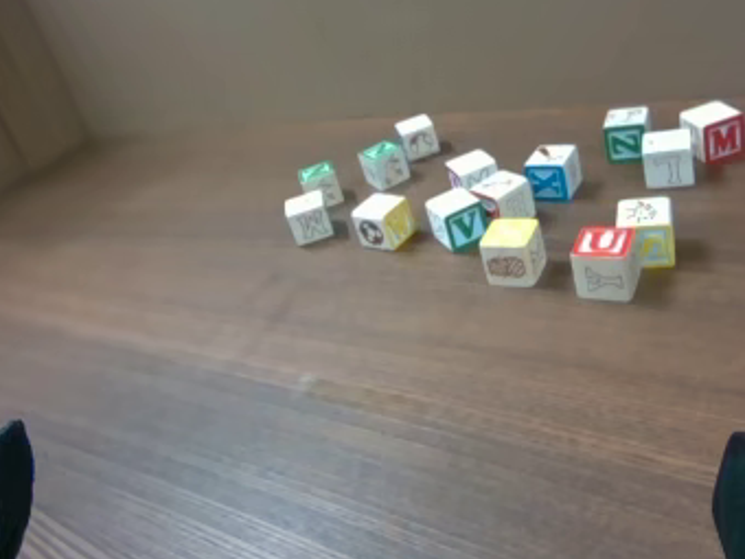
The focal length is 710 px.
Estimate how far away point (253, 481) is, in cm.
35.6
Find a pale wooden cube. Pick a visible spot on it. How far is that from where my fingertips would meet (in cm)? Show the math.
Where the fingertips would meet: pixel (372, 467), depth ≈ 9.5 cm
Pale wooden cube: pixel (603, 253), depth ≈ 38.3 cm
Forward = object depth − fingertip depth = 38.3 − 9.5 = 28.8 cm
Right of the fingertips ≈ 12.4 cm
Down from the fingertips ≈ -1.0 cm
Distance = √(forward² + right² + down²) = √(28.8² + 12.4² + (-1.0)²) = 31.4 cm
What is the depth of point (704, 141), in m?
0.483
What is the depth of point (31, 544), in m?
0.361
